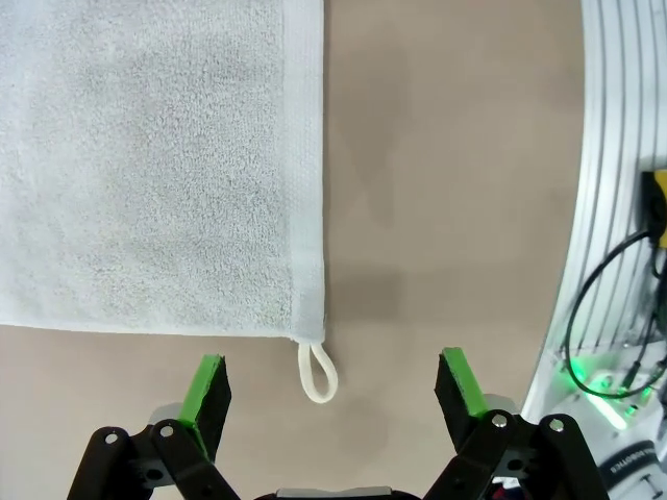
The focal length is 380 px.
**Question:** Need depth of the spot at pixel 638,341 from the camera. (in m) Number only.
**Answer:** 0.369

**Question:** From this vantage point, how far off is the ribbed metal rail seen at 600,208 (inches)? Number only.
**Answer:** 12.7

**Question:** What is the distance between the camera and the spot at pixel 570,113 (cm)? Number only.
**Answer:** 15.7

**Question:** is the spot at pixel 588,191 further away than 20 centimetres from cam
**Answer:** yes

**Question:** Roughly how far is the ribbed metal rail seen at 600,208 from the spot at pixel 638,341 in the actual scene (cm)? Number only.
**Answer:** 20.5

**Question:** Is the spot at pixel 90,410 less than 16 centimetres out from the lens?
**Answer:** no

